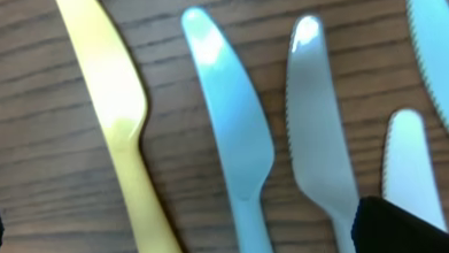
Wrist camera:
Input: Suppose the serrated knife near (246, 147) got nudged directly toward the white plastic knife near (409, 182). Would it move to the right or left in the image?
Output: Right.
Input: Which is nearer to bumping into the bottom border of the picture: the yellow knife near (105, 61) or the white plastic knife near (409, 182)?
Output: The white plastic knife.
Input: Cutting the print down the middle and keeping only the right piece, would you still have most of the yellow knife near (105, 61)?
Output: No.
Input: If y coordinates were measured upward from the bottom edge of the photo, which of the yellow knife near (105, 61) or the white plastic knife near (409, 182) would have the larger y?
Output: The yellow knife.
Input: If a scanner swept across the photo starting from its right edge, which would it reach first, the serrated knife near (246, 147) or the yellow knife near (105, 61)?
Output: The serrated knife.
